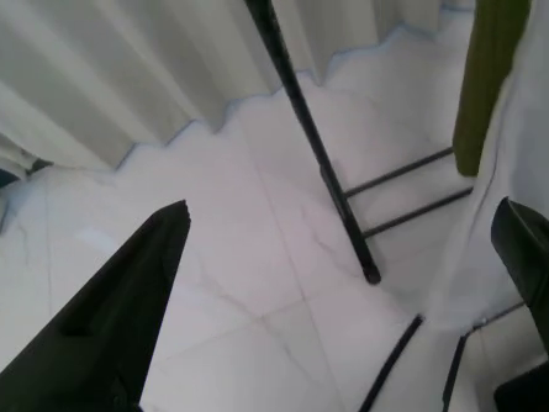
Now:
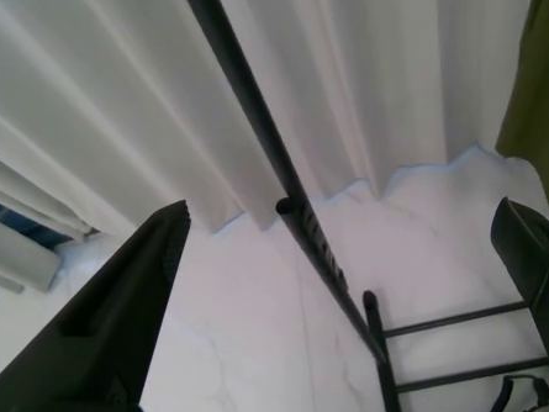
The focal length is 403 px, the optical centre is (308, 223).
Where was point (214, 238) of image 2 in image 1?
[166, 151]
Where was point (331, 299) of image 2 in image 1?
[291, 178]
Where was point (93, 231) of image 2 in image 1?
[37, 165]
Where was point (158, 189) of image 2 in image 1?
[99, 104]
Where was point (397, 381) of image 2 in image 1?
[362, 229]
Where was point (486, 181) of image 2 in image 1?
[418, 57]
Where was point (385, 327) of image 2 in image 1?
[344, 190]
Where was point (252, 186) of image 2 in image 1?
[197, 88]
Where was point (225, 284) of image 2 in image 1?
[187, 188]
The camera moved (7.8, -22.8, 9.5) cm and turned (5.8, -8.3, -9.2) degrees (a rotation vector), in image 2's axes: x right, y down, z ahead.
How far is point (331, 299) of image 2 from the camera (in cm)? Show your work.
Same point in image 1: (291, 178)
Lens distortion: small
Without the rotation = (291, 178) rotated by (-5.8, 8.3, 9.2) degrees = (353, 221)
Disparity in y = 221 − 299 = -78 px
Pixels from centre = 221 − 223 = -2 px
Depth = (focal length × move down − pixels from centre × move ahead) / disparity = (403 × (-22.8) − (-2) × 9.5) / (-78) = (-9188.4 − (-19)) / (-78) = -9169.4 / (-78) = 117.6 cm
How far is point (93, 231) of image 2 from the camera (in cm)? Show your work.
Same point in image 1: (37, 165)
Lens distortion: small
Without the rotation = (37, 165) rotated by (-5.8, 8.3, 9.2) degrees = (126, 175)
Disparity in y = 175 − 231 = -56 px
Pixels from centre = 175 − 223 = -48 px
Depth = (focal length × move down − pixels from centre × move ahead) / disparity = (403 × (-22.8) − (-48) × 9.5) / (-56) = (-9188.4 − (-456)) / (-56) = -8732.4 / (-56) = 155.9 cm
